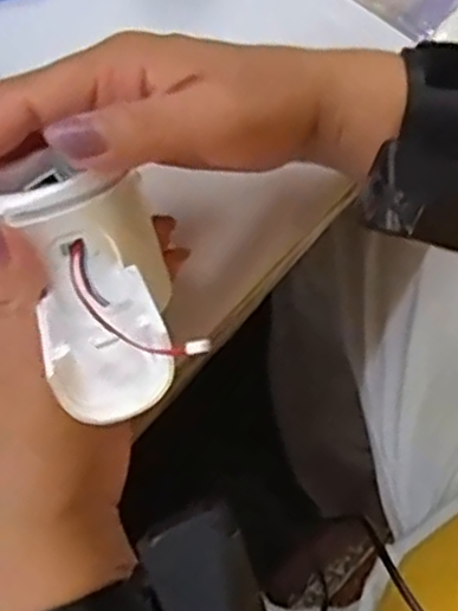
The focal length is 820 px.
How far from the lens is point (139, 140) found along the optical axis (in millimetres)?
251

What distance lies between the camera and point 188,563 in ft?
0.948

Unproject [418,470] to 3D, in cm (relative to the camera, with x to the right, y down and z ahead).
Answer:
(11.8, 10.2, 52.2)

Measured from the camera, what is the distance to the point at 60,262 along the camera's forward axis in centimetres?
27.1

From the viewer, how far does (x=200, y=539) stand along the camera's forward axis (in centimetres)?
29.0

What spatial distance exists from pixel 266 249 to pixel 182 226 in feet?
0.131

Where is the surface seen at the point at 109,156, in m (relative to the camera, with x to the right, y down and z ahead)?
(-0.037, -0.046, 0.248)

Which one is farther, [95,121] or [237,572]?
[237,572]

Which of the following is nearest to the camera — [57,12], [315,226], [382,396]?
[315,226]

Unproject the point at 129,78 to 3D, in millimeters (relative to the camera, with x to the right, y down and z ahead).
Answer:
(-34, -77, 272)

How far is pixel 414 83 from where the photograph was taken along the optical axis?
30.3 cm

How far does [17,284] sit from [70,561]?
9.5 centimetres

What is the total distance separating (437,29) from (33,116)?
0.718ft

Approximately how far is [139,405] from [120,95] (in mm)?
106

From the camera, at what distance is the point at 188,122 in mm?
255

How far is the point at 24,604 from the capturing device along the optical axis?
0.288m

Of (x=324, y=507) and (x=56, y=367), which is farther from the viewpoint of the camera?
(x=324, y=507)

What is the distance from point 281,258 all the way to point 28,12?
0.609ft

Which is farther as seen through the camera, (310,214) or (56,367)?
(310,214)

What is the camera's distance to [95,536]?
11.78 inches

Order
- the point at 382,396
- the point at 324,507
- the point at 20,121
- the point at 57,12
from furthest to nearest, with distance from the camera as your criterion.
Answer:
the point at 324,507 → the point at 382,396 → the point at 57,12 → the point at 20,121

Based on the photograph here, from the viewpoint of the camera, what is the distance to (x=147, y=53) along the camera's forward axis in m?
0.279

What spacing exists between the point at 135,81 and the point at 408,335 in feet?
0.894
